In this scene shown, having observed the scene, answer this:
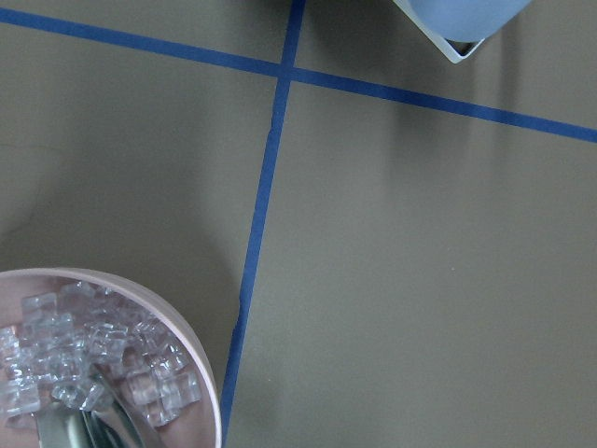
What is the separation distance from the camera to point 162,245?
1.109 feet

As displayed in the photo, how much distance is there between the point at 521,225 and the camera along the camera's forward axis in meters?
0.354

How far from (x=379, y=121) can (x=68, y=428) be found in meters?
0.317

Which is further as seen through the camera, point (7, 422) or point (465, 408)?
point (465, 408)

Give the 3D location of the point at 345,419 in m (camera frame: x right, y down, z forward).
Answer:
(0.039, 0.166, 0.364)

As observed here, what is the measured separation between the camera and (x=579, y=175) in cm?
35.2

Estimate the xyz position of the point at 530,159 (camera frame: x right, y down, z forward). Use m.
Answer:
(0.186, -0.051, 0.348)

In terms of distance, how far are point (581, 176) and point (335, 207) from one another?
20.4 cm

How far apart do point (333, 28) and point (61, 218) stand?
0.832ft

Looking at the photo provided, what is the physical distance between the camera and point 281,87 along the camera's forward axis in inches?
12.96

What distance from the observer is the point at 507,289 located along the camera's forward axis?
1.180 ft

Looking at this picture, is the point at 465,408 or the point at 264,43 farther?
the point at 465,408

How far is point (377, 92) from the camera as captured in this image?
13.15 inches

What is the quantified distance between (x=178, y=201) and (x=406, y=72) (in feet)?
0.664

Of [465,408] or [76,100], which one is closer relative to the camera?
[76,100]

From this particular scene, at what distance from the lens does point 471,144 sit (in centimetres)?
34.3

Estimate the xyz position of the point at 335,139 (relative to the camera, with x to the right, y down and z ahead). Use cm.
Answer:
(2.8, -6.5, 33.6)

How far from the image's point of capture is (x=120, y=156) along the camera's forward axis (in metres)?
0.328

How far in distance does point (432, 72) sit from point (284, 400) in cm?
29.0

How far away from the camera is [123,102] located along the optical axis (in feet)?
1.062
